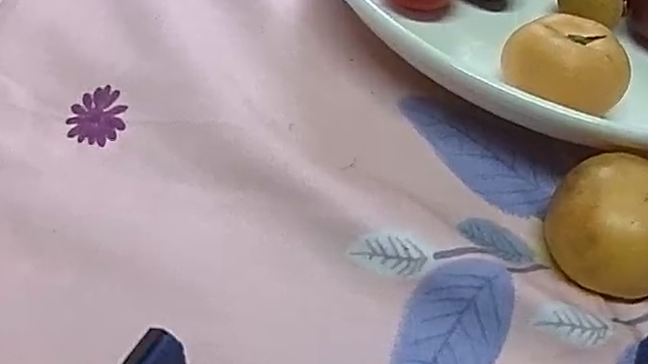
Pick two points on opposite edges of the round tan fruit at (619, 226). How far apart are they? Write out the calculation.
Real size ≈ 4.2 cm
Opposite edges: (594, 291), (645, 159)
Apparent size = √((645 − 594)² + (291 − 159)²) = 142 px
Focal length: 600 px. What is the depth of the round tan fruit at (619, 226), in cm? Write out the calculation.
Distance from the camera = focal length × real size ÷ apparent size = 600 × 4.2 ÷ 142 = 17.7 cm
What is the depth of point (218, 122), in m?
0.199
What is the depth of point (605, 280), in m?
0.166
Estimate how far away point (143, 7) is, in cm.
23.3
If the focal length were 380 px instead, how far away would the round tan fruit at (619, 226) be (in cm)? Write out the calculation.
Distance from the camera = focal length × real size ÷ apparent size = 380 × 4.2 ÷ 142 = 11.2 cm
